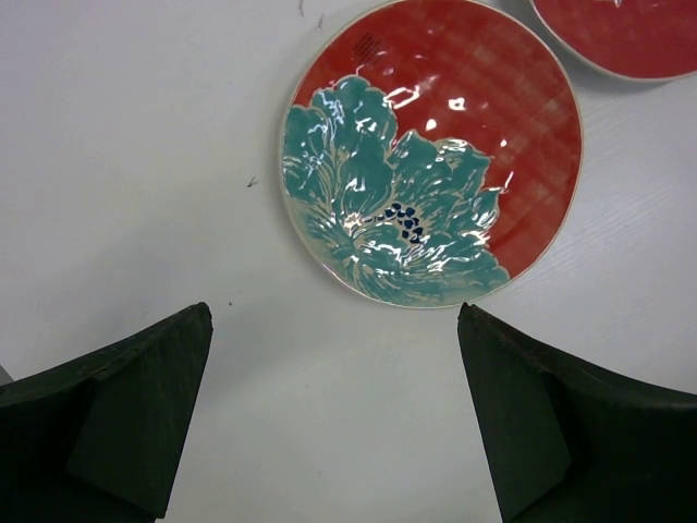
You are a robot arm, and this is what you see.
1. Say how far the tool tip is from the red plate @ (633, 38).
Approximately 12.1 in.
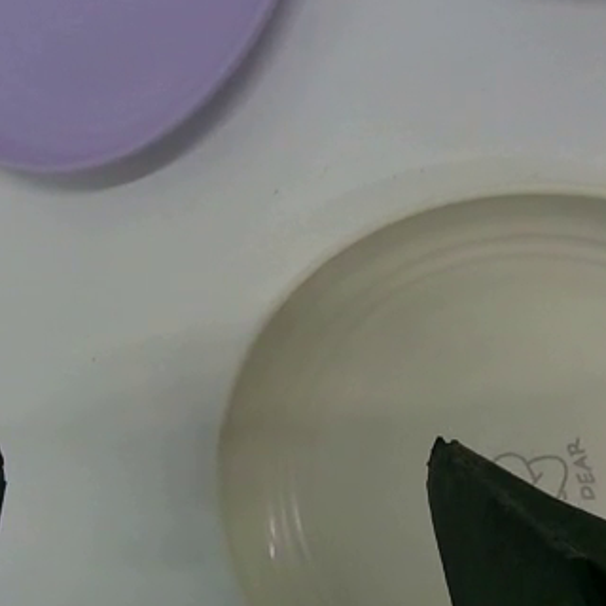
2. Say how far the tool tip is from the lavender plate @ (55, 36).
Approximately 8.2 in.
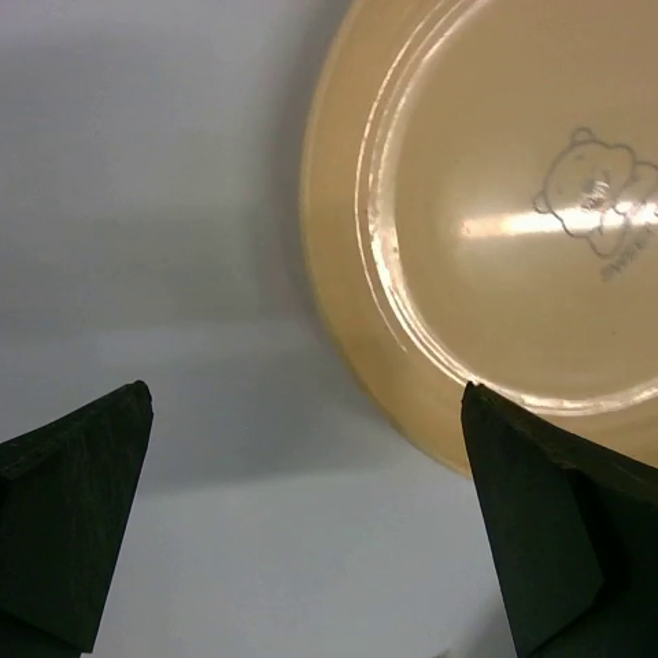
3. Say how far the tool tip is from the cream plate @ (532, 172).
Approximately 4.0 in.
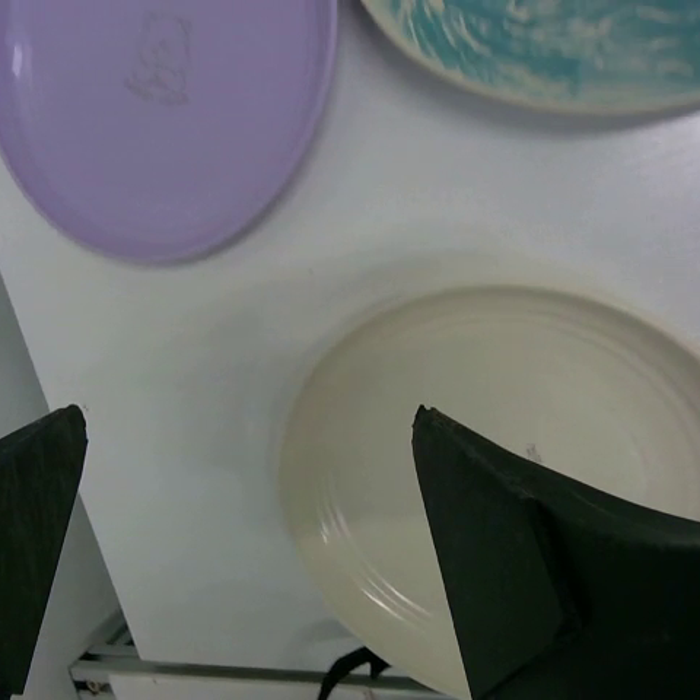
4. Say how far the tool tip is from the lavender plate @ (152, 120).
Approximately 8.1 in.
